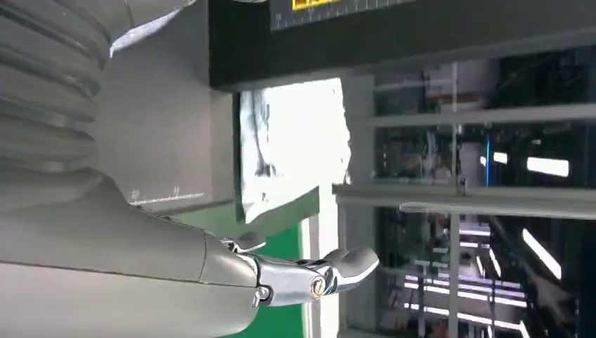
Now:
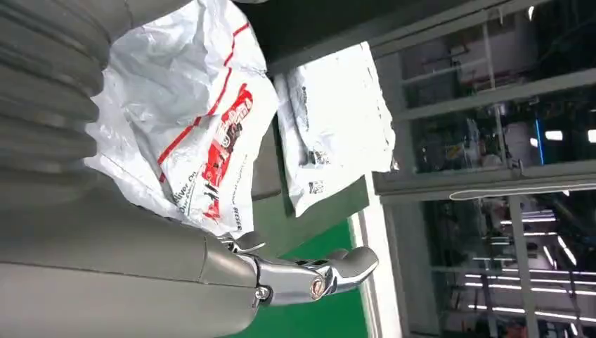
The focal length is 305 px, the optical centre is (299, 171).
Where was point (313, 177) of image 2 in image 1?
[267, 187]
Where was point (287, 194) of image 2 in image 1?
[240, 201]
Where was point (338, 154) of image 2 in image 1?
[292, 168]
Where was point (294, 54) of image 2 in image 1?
[264, 79]
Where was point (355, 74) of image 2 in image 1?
[320, 94]
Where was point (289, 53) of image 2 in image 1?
[259, 77]
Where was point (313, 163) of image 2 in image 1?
[268, 174]
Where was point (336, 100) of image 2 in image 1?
[298, 117]
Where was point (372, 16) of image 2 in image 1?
[333, 63]
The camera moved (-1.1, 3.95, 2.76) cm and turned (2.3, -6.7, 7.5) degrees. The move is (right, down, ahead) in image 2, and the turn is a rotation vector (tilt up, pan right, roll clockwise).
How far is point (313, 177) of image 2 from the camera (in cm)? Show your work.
Same point in image 1: (267, 187)
Lens distortion: small
Corrected for the turn = (267, 187) rotated by (-2.3, 6.7, -7.5) degrees = (306, 201)
Shift in y = 201 - 177 = 24 px
Pixels from centre = 201 - 171 = 30 px
Depth = (focal length * move down - pixels from centre * move ahead) / shift = (305 * 3.95 - 30 * 2.76) / 24 = (1204.75 - 82.8) / 24 = 1121.95 / 24 = 46.7 cm
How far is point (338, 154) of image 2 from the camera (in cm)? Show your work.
Same point in image 1: (292, 168)
Lens distortion: small
Corrected for the turn = (292, 168) rotated by (-2.3, 6.7, -7.5) degrees = (328, 179)
Shift in y = 179 - 154 = 25 px
Pixels from centre = 179 - 171 = 8 px
Depth = (focal length * move down - pixels from centre * move ahead) / shift = (305 * 3.95 - 8 * 2.76) / 25 = (1204.75 - 22.08) / 25 = 1182.67 / 25 = 47.3 cm
